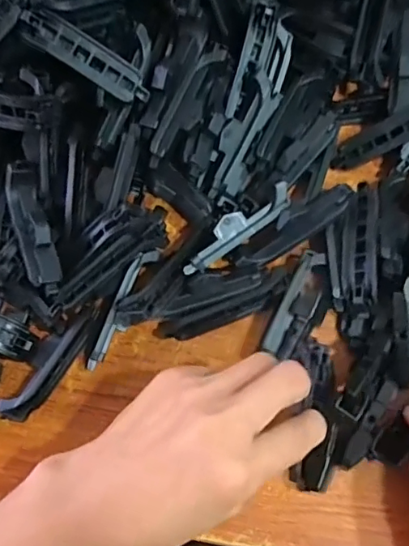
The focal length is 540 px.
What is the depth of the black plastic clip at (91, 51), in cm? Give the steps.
Edge pixels: (20, 15), (147, 95)
True size: about 8.0 cm
Apparent size = sqrt((147 - 20)^2 + (95 - 15)^2) = 150 px
Distance from the camera = focal length * true size / apparent size = 540 * 8.0 / 150 = 28.8 cm
